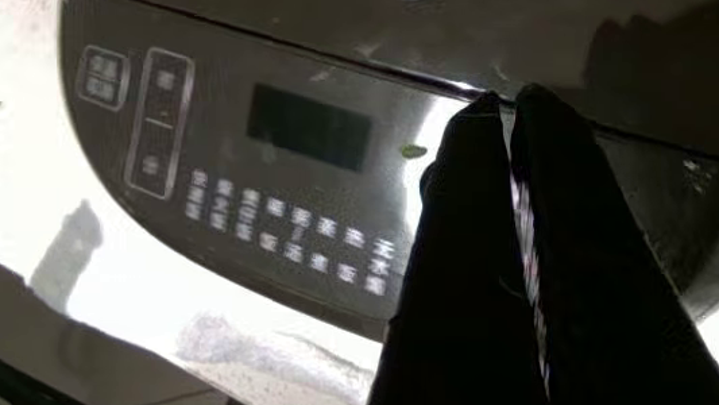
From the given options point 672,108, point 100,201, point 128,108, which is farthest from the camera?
point 100,201

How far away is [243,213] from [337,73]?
54 mm

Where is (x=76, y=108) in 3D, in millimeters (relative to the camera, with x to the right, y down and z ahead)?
(-95, -32, 305)

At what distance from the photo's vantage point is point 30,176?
0.618 metres

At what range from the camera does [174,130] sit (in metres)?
0.280

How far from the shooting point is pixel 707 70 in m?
0.192

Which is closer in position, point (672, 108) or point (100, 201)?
point (672, 108)

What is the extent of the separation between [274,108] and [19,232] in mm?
425

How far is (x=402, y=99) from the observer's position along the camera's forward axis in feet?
0.765

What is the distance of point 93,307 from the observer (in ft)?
1.907

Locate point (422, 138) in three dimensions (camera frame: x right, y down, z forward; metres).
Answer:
(0.017, -0.018, 0.232)

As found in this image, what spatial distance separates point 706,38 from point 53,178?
50.2 centimetres

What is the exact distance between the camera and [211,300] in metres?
0.527

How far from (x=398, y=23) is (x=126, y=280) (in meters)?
0.381

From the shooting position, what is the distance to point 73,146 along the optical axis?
595mm

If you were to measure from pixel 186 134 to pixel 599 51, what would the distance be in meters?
0.133

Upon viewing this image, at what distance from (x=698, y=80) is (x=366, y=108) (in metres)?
0.089

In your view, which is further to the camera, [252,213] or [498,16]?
[252,213]

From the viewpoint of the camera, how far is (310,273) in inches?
10.11

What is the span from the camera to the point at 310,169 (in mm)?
252

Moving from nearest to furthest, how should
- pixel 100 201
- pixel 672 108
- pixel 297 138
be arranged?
1. pixel 672 108
2. pixel 297 138
3. pixel 100 201

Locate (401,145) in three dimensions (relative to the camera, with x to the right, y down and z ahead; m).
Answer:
(0.012, -0.016, 0.235)
